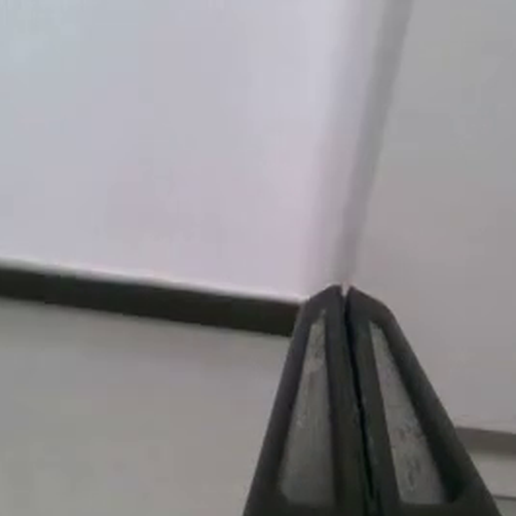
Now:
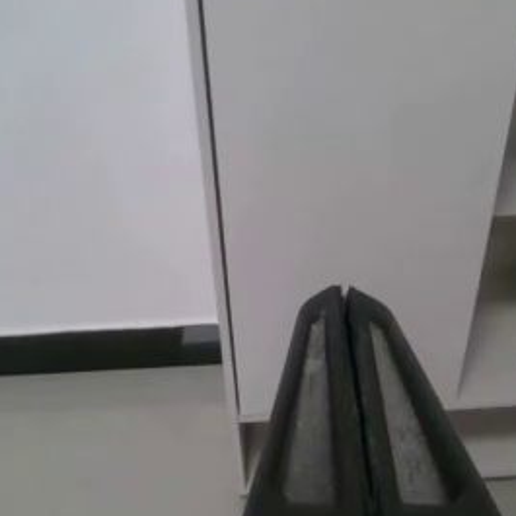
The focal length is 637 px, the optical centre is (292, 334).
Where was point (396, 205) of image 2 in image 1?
out of view
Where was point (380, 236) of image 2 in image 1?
[503, 268]
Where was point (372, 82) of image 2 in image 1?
out of view
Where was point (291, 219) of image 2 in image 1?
[424, 237]
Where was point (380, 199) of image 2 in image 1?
[514, 235]
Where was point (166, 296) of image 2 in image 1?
[255, 265]
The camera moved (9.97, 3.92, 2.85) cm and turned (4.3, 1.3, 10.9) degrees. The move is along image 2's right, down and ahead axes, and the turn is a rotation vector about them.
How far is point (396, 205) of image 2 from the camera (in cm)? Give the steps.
Match in image 1: out of view, so can't triangulate
Depth ≈ 59.7 cm
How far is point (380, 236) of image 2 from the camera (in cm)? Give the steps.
Match in image 1: (503, 268)
Lens distortion: small
Corrected for the turn = (503, 268) rotated by (-4.3, -1.3, -10.9) degrees = (474, 279)
Shift in x = 474 - 380 = 94 px
Pixels from centre = 474 - 292 = 182 px
Depth = (focal length * move right - pixels from centre * move ahead) / shift = (637 * 9.97 - 182 * 2.85) / 94 = (6350.89 - 518.7) / 94 = 5832.19 / 94 = 62.0 cm
